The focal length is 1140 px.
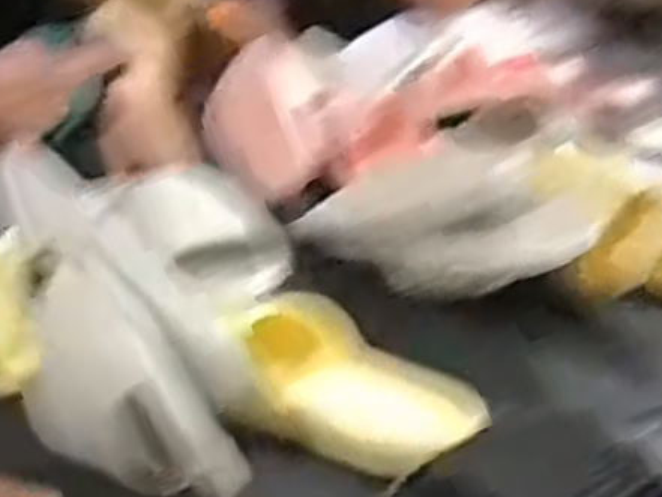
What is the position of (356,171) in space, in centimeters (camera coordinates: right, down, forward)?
(2.4, -7.6, 116.6)

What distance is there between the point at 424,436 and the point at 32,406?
23.5 cm

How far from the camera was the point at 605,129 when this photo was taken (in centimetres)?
130.1

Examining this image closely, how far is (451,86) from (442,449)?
649 millimetres

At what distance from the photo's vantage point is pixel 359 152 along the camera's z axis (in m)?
1.163

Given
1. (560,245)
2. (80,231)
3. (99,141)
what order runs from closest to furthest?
(80,231), (560,245), (99,141)

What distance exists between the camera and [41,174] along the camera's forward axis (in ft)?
2.301

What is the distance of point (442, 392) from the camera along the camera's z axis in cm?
72.6

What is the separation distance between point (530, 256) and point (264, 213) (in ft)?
0.653

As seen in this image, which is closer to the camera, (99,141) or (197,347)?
(197,347)

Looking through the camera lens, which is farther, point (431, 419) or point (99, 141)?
point (99, 141)

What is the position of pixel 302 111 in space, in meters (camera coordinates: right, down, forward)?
(-0.030, -0.136, 1.167)

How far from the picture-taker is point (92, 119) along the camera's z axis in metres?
1.086

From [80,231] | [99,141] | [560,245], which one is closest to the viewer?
[80,231]

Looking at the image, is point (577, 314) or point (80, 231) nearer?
point (80, 231)

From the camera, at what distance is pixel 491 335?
2.787 feet

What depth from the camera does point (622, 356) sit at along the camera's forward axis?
0.841 meters

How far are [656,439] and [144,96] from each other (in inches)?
25.18

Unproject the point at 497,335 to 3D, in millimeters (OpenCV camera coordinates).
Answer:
(120, 64, 847)

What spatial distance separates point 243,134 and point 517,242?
496 mm

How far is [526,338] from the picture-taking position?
837 millimetres

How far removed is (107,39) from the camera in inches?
45.13

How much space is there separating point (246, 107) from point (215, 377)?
63.7cm
